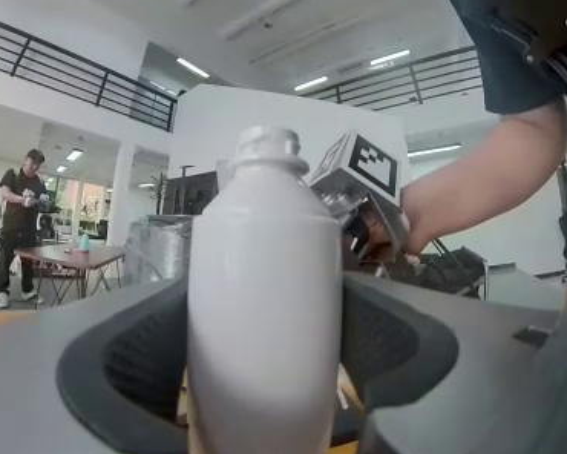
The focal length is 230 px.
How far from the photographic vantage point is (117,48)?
3.82 meters

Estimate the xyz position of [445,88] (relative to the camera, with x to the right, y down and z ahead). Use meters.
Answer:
(3.908, -2.944, 4.204)

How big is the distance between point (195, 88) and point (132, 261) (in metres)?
5.09

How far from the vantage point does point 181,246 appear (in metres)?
1.58

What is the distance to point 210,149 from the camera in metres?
4.47

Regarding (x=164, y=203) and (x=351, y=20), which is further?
(x=351, y=20)

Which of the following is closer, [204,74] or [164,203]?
[164,203]

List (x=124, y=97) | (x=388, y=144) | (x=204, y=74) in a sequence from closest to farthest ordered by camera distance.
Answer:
(x=388, y=144), (x=124, y=97), (x=204, y=74)

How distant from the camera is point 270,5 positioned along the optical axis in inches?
185.27

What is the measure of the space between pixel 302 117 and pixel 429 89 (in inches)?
136.76

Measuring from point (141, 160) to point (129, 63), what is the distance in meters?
2.76

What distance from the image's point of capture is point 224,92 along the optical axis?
14.152 ft

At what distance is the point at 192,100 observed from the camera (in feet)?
16.18

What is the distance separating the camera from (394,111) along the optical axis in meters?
4.38

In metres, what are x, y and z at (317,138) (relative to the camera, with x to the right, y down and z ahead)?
(0.534, -1.284, 3.242)

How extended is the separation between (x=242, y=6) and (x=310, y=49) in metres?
3.10

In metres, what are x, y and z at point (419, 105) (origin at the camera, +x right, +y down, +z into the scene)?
(2.950, -2.380, 4.086)

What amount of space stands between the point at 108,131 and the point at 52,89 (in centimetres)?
154.8

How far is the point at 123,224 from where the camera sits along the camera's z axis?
15.678ft

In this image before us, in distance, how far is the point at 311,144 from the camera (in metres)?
3.29

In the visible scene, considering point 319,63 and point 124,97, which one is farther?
point 319,63

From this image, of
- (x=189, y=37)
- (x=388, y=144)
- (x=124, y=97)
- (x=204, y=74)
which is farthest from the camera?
(x=204, y=74)

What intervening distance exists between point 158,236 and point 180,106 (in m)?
5.23
